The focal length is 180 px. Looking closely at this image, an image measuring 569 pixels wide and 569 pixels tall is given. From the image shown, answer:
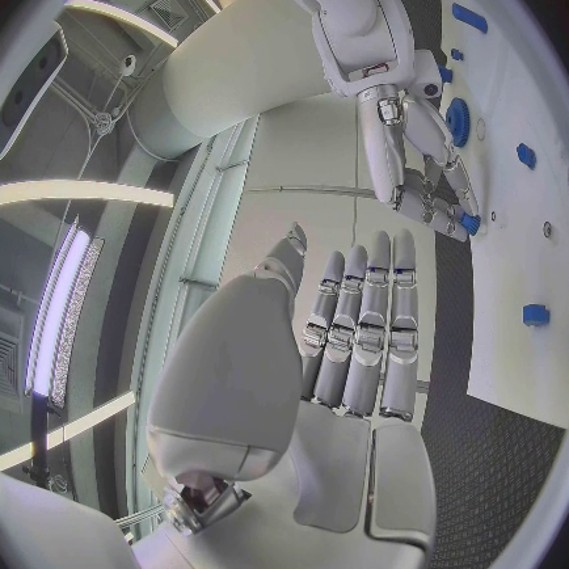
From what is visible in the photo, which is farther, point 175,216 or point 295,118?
point 175,216

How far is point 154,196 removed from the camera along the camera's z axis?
1.147 meters

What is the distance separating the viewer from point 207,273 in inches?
67.17

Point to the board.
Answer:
(525,361)

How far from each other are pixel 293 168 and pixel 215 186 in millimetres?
1172

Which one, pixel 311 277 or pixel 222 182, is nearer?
pixel 311 277

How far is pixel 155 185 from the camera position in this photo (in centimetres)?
155.6

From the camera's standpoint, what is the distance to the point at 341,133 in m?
1.064

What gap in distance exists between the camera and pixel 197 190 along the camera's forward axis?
170.3 centimetres

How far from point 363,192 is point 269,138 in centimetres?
83.7

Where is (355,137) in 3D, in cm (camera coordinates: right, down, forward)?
(49.2, -81.0, 102.0)

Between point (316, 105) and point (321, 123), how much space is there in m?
0.214

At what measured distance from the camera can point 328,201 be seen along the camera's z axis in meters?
1.014

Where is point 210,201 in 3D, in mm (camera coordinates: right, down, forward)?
(-838, -774, 1863)

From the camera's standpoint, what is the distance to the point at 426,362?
72.4 centimetres

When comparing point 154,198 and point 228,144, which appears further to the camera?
point 228,144

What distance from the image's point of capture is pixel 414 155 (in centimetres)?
88.3

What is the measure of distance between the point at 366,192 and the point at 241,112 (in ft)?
3.540
